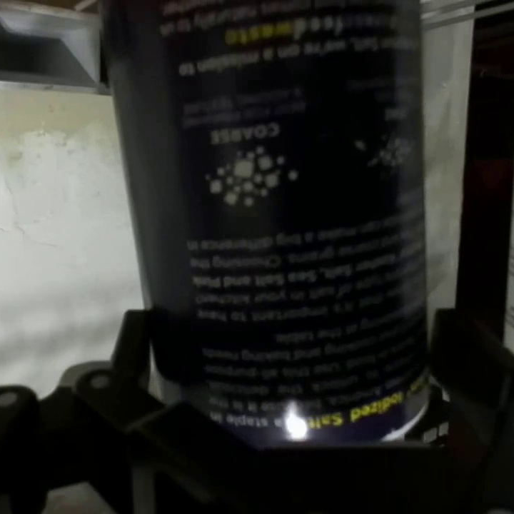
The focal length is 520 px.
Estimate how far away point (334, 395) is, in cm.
12.3
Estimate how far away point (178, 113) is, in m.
0.114
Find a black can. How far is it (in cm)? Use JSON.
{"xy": [268, 88], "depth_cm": 10.7}
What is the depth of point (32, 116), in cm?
32.7
